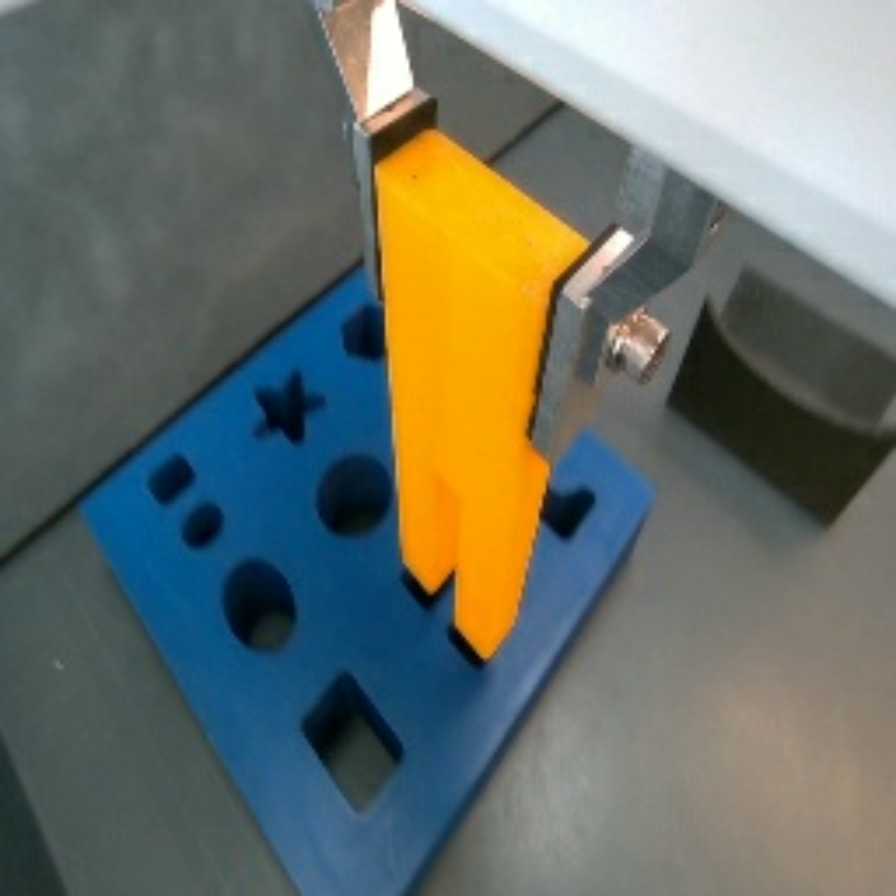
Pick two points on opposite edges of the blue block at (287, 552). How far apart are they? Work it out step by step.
True size ~ 24.1 cm
Opposite edges: (140, 448), (521, 716)
Size in the image = sqrt((521 - 140)**2 + (716 - 448)**2) = 466 px
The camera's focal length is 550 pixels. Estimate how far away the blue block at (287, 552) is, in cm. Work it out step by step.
Depth = focal length * true size / size in the image = 550 * 24.1 / 466 = 28.4 cm
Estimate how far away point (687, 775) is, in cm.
28.2
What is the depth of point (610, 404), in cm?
39.9
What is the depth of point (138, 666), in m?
0.310
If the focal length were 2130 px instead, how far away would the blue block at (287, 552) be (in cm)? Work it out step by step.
Depth = focal length * true size / size in the image = 2130 * 24.1 / 466 = 110.2 cm
